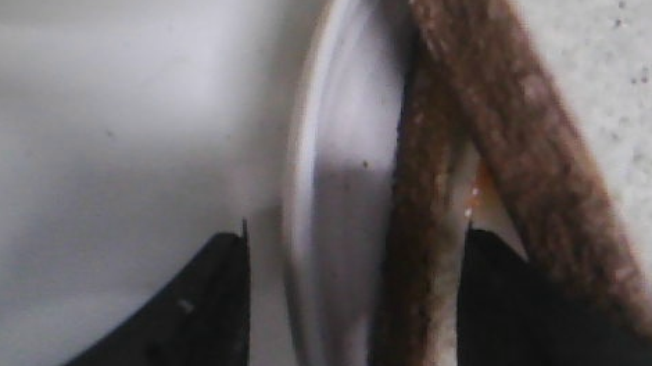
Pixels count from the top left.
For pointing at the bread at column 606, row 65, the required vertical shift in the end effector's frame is up.
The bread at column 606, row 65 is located 7 cm from the end effector's fingertips.
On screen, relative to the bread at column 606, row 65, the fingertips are lower.
